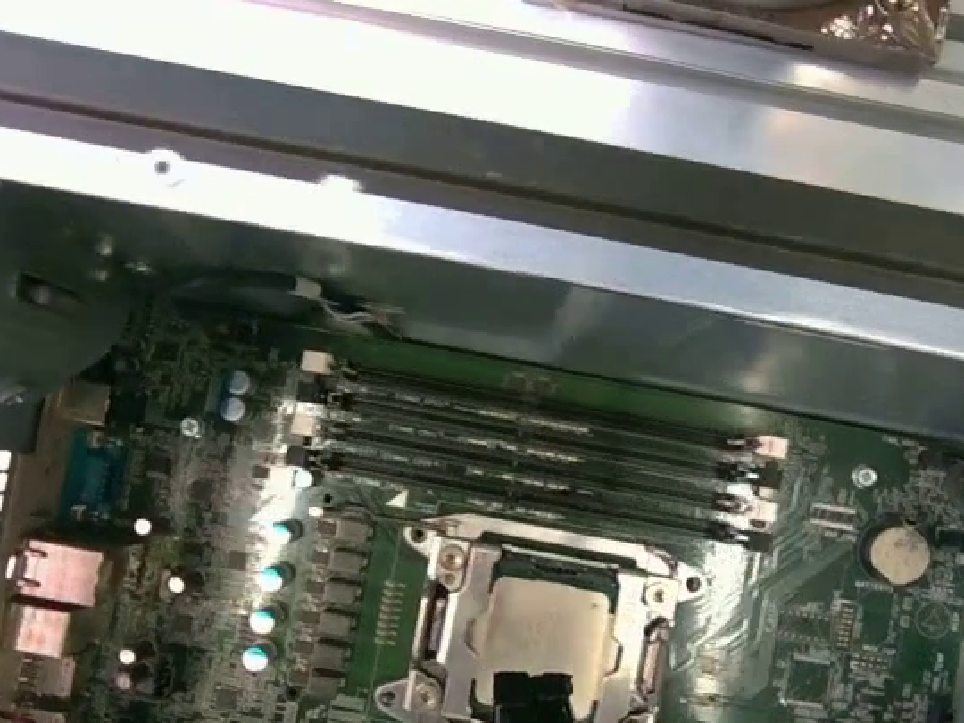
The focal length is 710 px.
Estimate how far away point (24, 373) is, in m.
0.170
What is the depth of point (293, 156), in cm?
9.1
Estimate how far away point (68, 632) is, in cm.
21.1
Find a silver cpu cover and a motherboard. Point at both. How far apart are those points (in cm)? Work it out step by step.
Silver cpu cover: pixel (520, 598), depth ≈ 23.1 cm
Motherboard: pixel (318, 529), depth ≈ 23.7 cm
Difference in the image plane ≈ 7.0 cm
Depth difference = 23.7 - 23.1 = 0.6 cm
Distance = √(difference in the image plane² + depth difference²) = √(7.0² + 0.6²) = 7.0 cm
